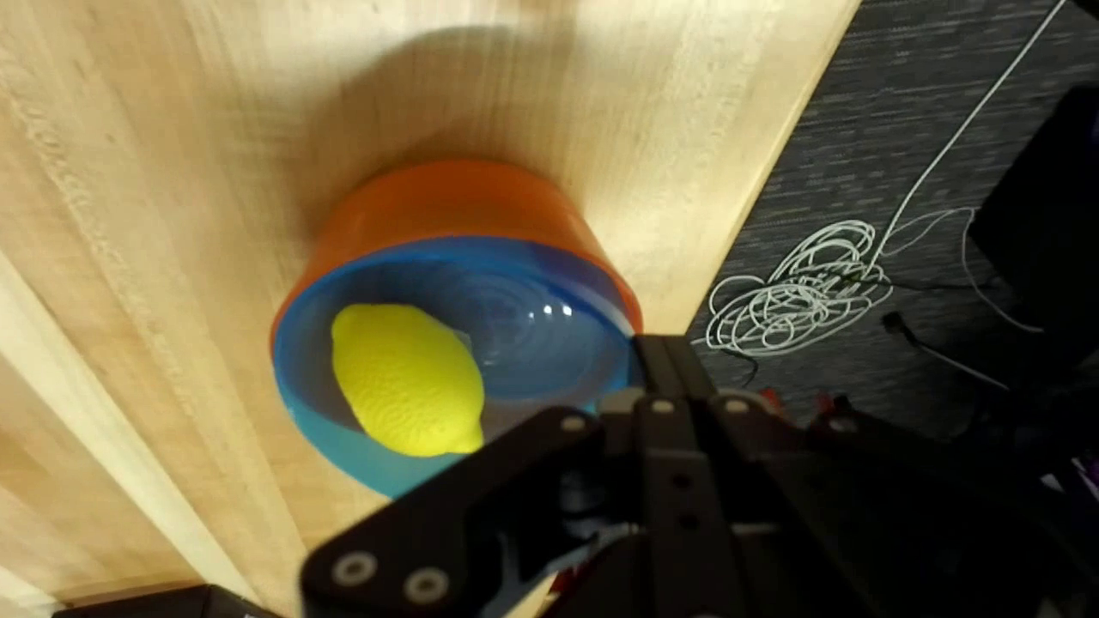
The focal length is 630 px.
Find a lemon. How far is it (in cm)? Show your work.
Pixel: (409, 378)
Opposite edges: (408, 305), (408, 455)
Size in the image = 455 - 305 = 150 px
True size: about 4.5 cm
Depth = focal length * true size / size in the image = 630 * 4.5 / 150 = 18.9 cm
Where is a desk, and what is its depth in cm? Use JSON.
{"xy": [128, 171], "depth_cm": 19.3}
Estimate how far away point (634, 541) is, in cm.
9.2
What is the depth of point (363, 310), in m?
0.184
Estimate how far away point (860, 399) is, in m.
2.509
